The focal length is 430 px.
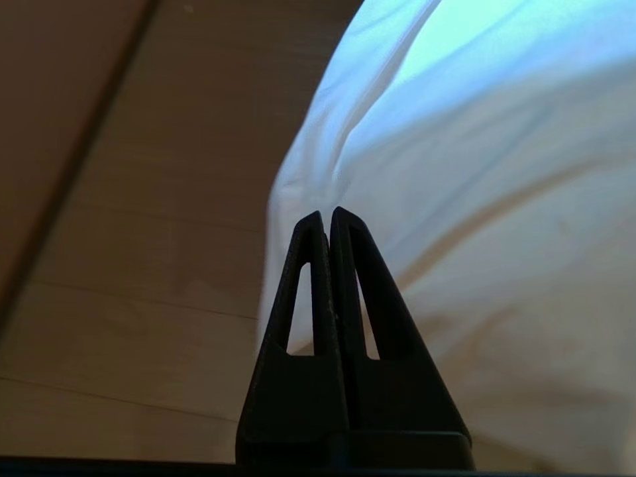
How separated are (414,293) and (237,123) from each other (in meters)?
0.94

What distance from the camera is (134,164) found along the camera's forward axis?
3.430ft

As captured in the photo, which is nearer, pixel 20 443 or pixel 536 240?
pixel 536 240

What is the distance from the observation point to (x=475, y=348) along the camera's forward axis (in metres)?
0.31

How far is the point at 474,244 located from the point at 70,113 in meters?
1.02

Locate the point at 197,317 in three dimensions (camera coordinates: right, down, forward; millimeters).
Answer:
(-251, 163, 876)

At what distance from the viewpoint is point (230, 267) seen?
3.066 feet

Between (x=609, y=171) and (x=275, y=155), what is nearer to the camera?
(x=609, y=171)

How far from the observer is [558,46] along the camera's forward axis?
1.047 feet

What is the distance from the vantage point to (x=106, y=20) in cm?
108.8

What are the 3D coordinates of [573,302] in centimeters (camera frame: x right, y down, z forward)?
(15.7, 4.0, 27.4)

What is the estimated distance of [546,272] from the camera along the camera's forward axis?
0.894 ft

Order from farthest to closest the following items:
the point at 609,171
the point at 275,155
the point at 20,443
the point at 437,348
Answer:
1. the point at 275,155
2. the point at 20,443
3. the point at 437,348
4. the point at 609,171

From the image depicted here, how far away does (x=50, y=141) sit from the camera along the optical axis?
0.92 m

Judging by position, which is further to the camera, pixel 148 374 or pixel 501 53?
pixel 148 374

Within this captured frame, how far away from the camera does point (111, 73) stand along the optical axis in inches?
44.91

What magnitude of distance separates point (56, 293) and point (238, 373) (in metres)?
0.43

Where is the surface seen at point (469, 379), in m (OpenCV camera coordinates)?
(0.118, 0.110, 0.342)

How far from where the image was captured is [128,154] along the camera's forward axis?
105.8cm

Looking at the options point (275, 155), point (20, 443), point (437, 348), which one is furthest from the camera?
point (275, 155)

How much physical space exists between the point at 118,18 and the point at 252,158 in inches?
21.98

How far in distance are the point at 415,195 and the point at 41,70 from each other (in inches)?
36.00

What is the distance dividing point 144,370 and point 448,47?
2.510ft
